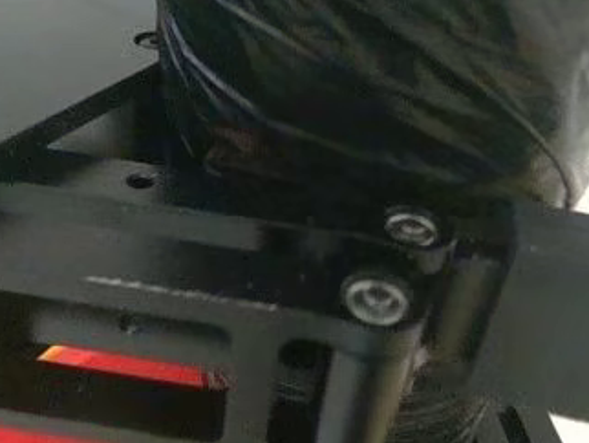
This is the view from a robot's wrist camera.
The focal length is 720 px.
From the look of it, the point at [90, 235] is 7.2 cm from the camera.
The range from the camera to the point at [509, 125] is 8.3 cm.
The point at [527, 392] is at a depth of 8.5 cm.
The estimated distance from the point at [90, 235] to the point at [575, 271] is 5.0 cm.
The point at [463, 96] and the point at [527, 392] sit about 3.6 cm from each other.
